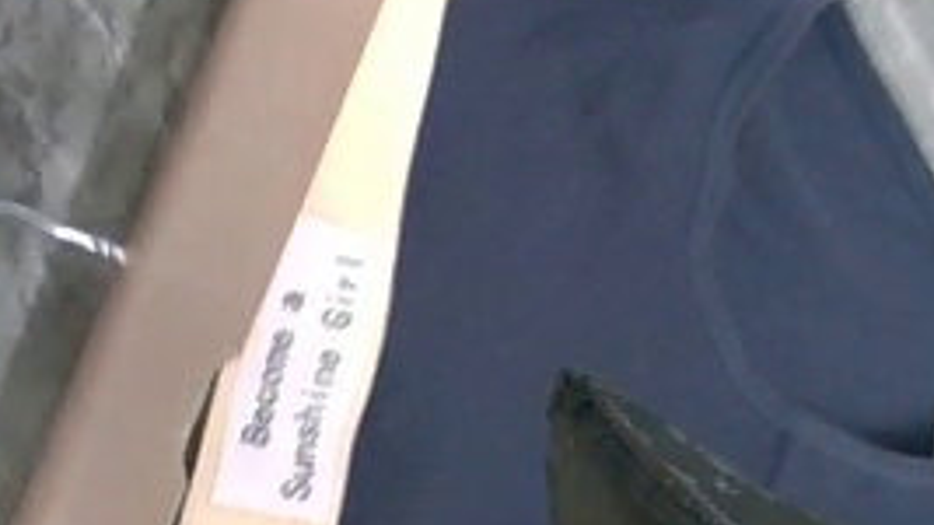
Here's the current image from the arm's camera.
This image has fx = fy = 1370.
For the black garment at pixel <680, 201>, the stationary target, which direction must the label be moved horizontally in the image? right
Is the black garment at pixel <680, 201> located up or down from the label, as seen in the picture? up
